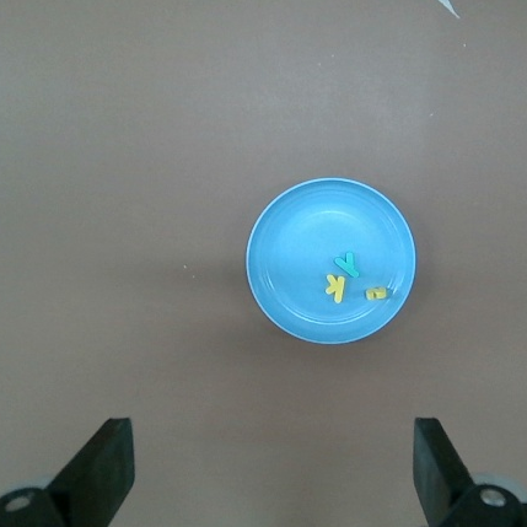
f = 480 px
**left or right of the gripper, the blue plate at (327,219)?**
Right, as far as I can tell.

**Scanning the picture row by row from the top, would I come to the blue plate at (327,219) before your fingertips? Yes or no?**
Yes.

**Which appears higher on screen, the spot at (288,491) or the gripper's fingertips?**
The gripper's fingertips are higher in the image.

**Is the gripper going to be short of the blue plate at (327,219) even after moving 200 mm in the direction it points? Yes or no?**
Yes

